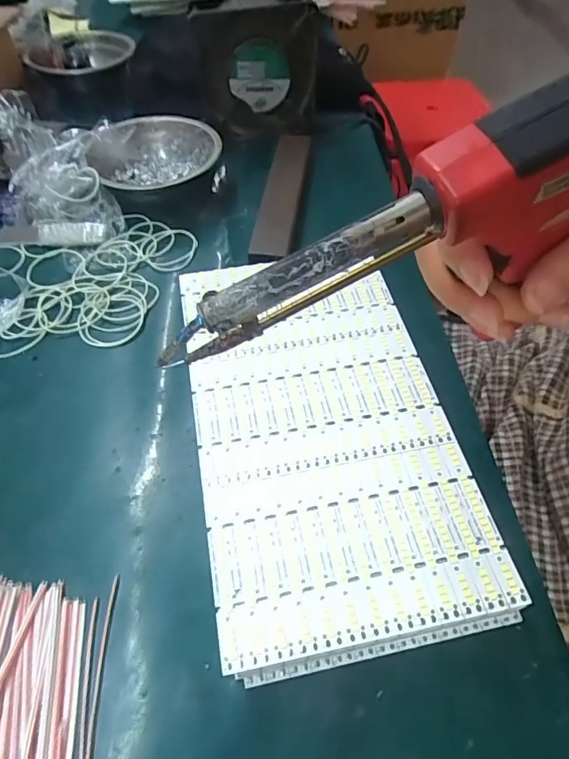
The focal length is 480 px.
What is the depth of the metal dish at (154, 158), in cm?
46.3
